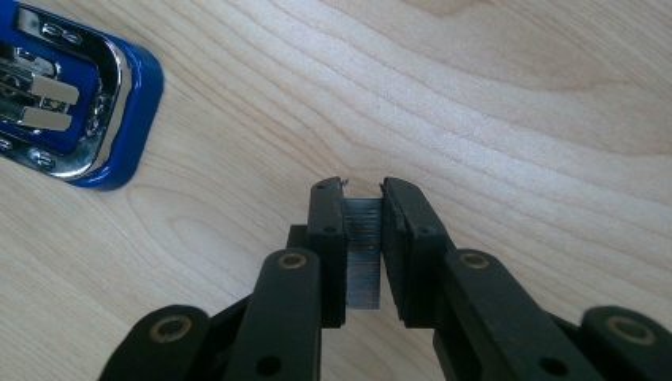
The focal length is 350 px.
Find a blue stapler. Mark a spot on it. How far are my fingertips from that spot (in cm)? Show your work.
Where the fingertips would meet: pixel (362, 210), depth ≈ 11.2 cm
Blue stapler: pixel (83, 78), depth ≈ 11.9 cm
Ahead = object depth - fingertip depth = 11.9 - 11.2 = 0.7 cm
Right of the fingertips ≈ -9.7 cm
Down from the fingertips ≈ -4.5 cm
Straight-line distance = √(ahead² + right² + down²) = √(0.7² + (-9.7)² + (-4.5)²) = 10.7 cm
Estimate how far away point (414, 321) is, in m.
0.08
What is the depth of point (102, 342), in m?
0.14
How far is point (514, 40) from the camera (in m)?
0.12
